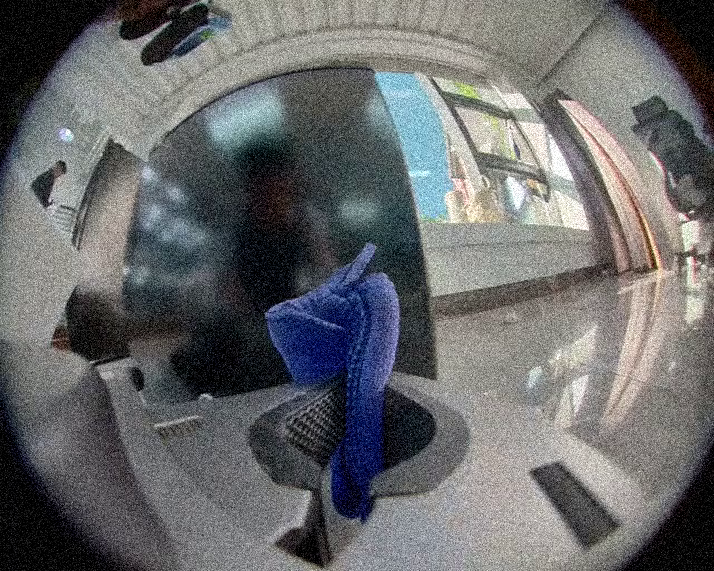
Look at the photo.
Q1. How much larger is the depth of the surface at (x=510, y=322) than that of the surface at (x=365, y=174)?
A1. 28.5 centimetres

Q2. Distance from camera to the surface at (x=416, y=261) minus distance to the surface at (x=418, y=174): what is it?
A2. -102.1 centimetres

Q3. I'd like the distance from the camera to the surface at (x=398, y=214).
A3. 12.7 centimetres

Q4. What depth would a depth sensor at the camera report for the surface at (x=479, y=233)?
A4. 63.3 centimetres

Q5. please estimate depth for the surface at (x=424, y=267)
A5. 12.9 centimetres

